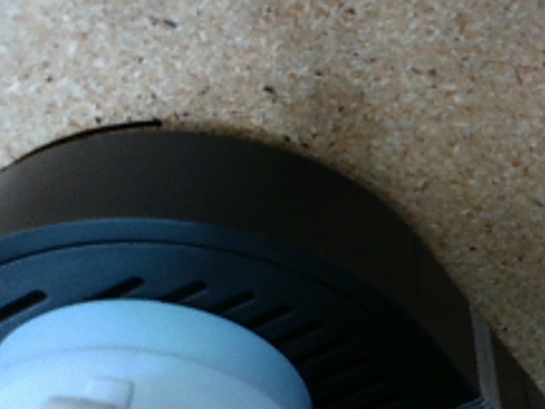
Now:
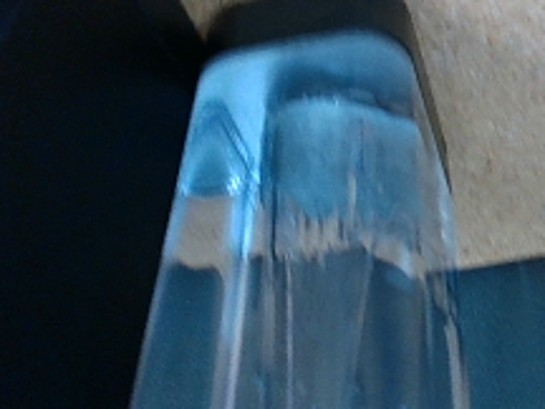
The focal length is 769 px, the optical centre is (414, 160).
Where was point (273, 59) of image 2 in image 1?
out of view
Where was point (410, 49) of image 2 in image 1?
out of view
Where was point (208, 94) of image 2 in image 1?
out of view
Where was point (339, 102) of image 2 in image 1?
out of view
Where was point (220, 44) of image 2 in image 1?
out of view
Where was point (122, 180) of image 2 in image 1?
out of view
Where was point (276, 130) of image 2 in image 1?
out of view
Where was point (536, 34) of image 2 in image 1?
out of view
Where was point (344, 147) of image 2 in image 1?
out of view
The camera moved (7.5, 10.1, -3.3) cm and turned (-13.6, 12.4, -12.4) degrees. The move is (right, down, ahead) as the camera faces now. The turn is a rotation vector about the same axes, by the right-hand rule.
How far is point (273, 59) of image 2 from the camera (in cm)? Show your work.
Match in image 1: out of view, so can't triangulate
Estimated depth ≈ 26.4 cm
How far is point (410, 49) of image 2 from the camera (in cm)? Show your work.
Match in image 1: out of view, so can't triangulate
Estimated depth ≈ 27.3 cm
